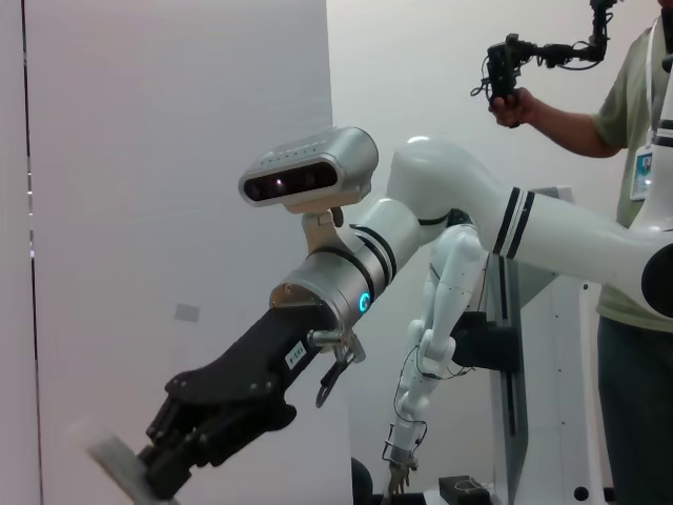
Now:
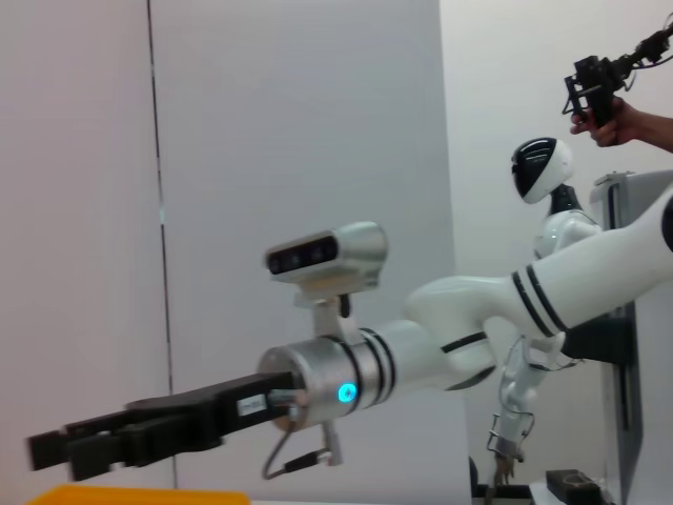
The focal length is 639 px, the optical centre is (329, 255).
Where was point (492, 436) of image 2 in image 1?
[387, 445]
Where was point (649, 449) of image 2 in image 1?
[533, 453]
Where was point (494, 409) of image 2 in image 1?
[390, 421]
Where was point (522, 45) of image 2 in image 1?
[418, 65]
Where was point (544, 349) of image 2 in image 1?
[436, 358]
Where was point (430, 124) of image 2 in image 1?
[318, 133]
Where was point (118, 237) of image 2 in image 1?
out of view
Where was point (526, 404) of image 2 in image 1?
[419, 412]
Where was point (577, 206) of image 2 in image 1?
[468, 220]
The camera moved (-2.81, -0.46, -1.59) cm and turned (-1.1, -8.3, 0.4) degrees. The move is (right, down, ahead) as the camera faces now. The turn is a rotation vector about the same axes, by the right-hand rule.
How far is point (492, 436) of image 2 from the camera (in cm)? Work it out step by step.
In image 1: (387, 445)
Lens distortion: small
With the camera's turn undone = (387, 445) rotated by (1.1, 8.3, -0.4) degrees = (483, 435)
Disparity in x = 483 - 492 = -9 px, too small to triangulate
Depth by eye: about 198.7 cm
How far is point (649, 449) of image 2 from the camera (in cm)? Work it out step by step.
In image 1: (533, 453)
Lens distortion: small
With the camera's turn undone = (533, 453) rotated by (1.1, 8.3, -0.4) degrees = (641, 449)
Disparity in x = 641 - 649 = -8 px, too small to triangulate
Depth by eye: about 189.5 cm
